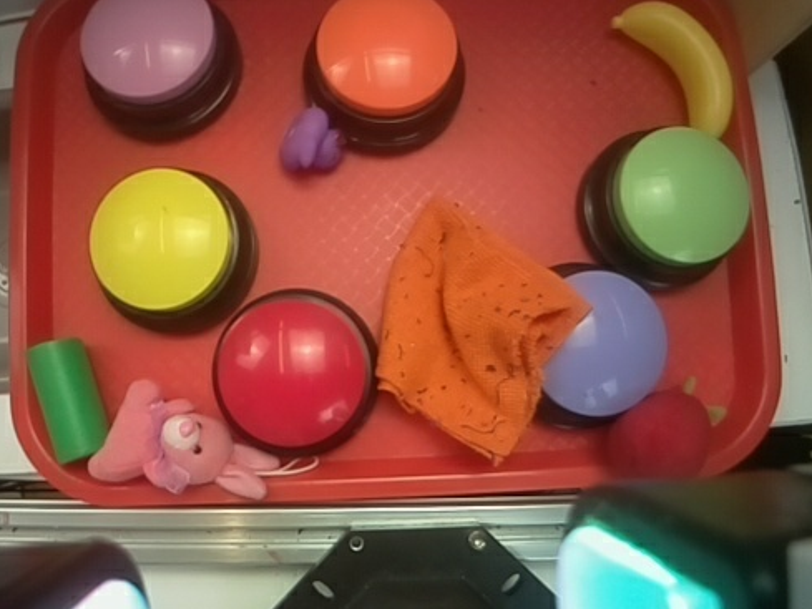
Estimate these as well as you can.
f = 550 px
The orange cloth at pixel column 472, row 329 is roughly 9.0 centimetres across.
Of the red tray at pixel column 525, row 136 and the bluish-lavender button at pixel column 613, row 339, the one sitting further away is the red tray.
The distance from the mauve-purple button at pixel column 151, row 37 to the bluish-lavender button at pixel column 613, row 339 is 27.4 centimetres.
